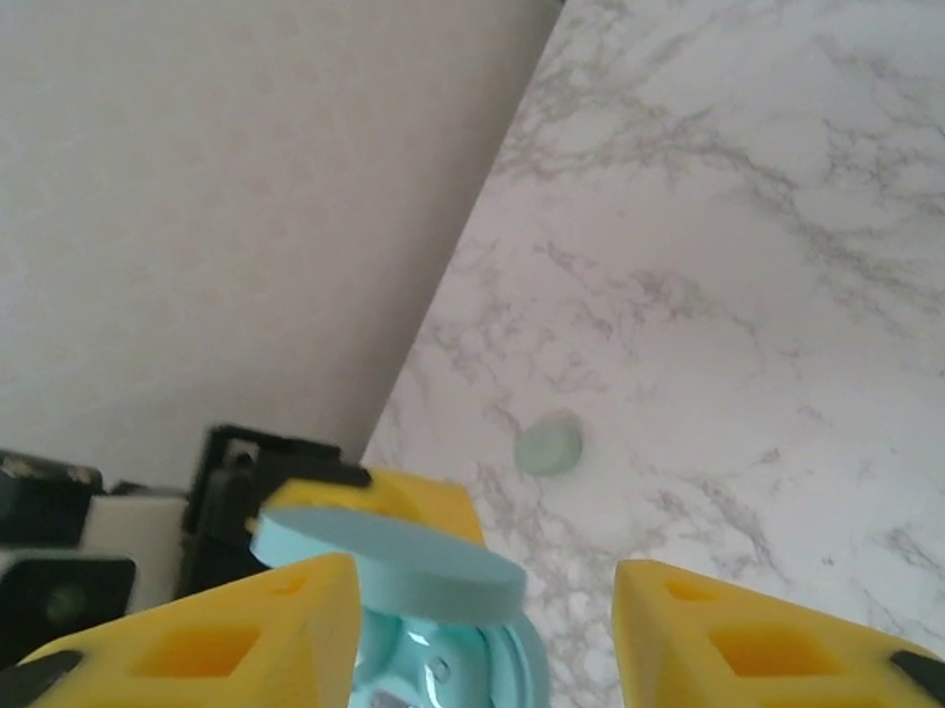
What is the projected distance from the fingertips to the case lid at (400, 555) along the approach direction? 1.7 centimetres
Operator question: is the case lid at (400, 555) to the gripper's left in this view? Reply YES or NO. YES
